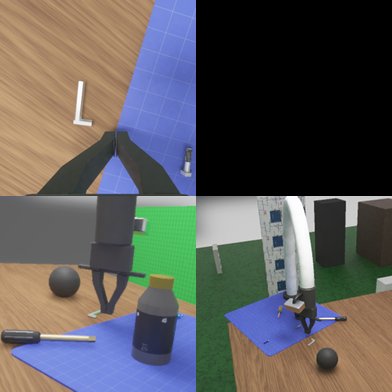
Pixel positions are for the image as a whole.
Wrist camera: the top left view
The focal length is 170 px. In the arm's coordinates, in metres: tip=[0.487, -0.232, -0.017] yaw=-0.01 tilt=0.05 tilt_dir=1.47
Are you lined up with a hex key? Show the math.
Hex key: at (80, 106)
Going straight down, the gripper lands at: (116, 131)
Error right in the picture ≈ -0.032 m
Error up in the picture ≈ 0.025 m
Picture right, in the arm's axes = (cos(yaw), sin(yaw)) = (cos(-0.01), sin(-0.01)) = (1.000, -0.010)
Picture up, in the arm's axes = (-sin(yaw), cos(yaw)) = (0.010, 1.000)
Move = error right × picture right + error up × picture up = -0.032 × (1.000, -0.010) + 0.025 × (0.010, 1.000) = (-0.032, 0.025) m
Target = tip + move = (0.487, -0.232) + (-0.032, 0.025) = (0.455, -0.207) m
Length of the move = √((-0.032)² + 0.025²) = 0.041 m
Lined up (within 0.02 m)? 0.041 ≥ 0.02, so no
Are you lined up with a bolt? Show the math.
Bolt: at (187, 162)
Going straight down, the gripper lands at: (116, 131)
Error right in the picture ≈ 0.065 m
Error up in the picture ≈ -0.027 m
Picture right, in the arm's axes = (cos(yaw), sin(yaw)) = (cos(-0.01), sin(-0.01)) = (1.000, -0.010)
Picture up, in the arm's axes = (-sin(yaw), cos(yaw)) = (0.010, 1.000)
Move = error right × picture right + error up × picture up = 0.065 × (1.000, -0.010) + (-0.027) × (0.010, 1.000) = (0.065, -0.028) m
Target = tip + move = (0.487, -0.232) + (0.065, -0.028) = (0.552, -0.260) m
Length of the move = √(0.065² + (-0.028)²) = 0.071 m
Lined up (within 0.02 m)? 0.071 ≥ 0.02, so no
